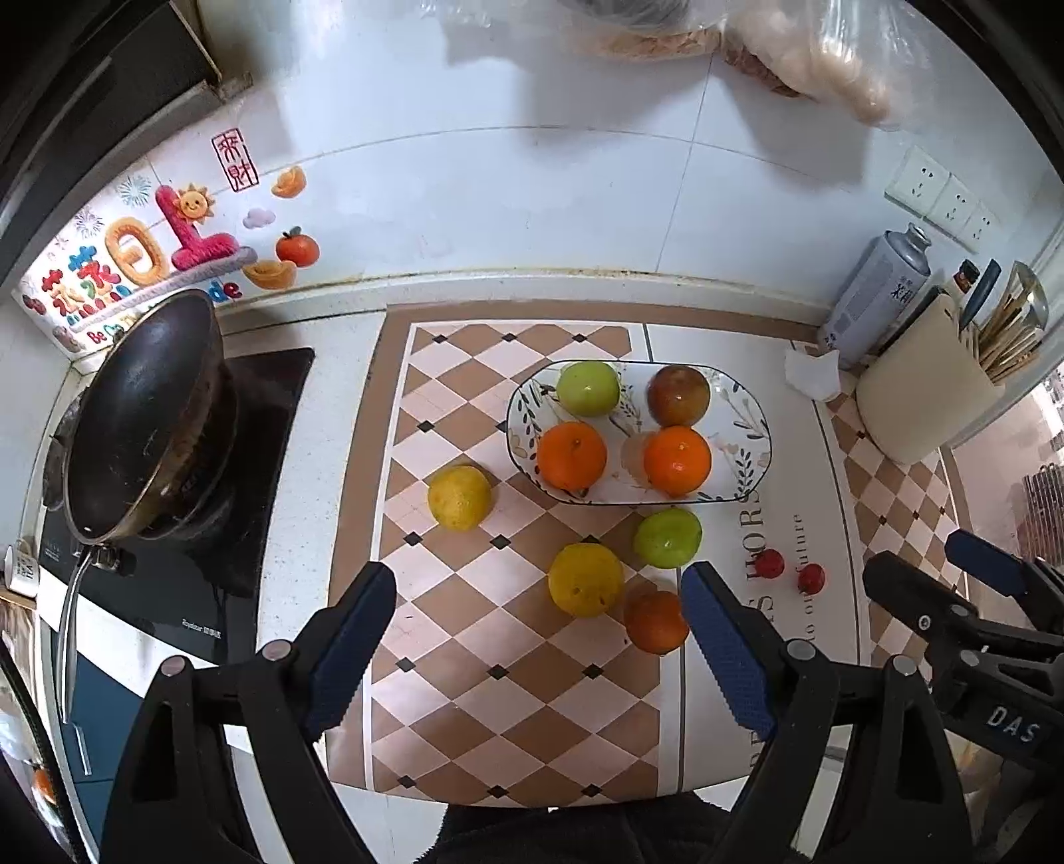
> Determine the physical width of the lemon at x=585, y=580. Answer in m.
about 0.060 metres
> Between the lemon at x=585, y=580 and the brownish fruit at x=677, y=394, which is at greater depth?
the brownish fruit
> Distance of the plate from the lens? Answer in m.
about 0.410 metres
